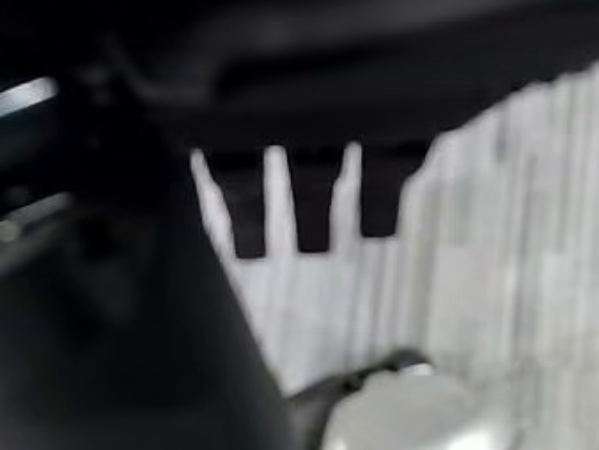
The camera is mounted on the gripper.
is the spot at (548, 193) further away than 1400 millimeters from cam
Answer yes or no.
No

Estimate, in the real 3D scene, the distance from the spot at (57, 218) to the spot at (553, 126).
735 millimeters

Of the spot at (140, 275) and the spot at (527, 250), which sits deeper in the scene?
The spot at (527, 250)

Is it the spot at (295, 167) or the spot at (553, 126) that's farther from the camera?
The spot at (553, 126)

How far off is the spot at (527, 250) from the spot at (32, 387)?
685 millimeters

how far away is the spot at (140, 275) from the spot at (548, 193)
702 millimeters

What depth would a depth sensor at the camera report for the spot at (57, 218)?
58 millimeters

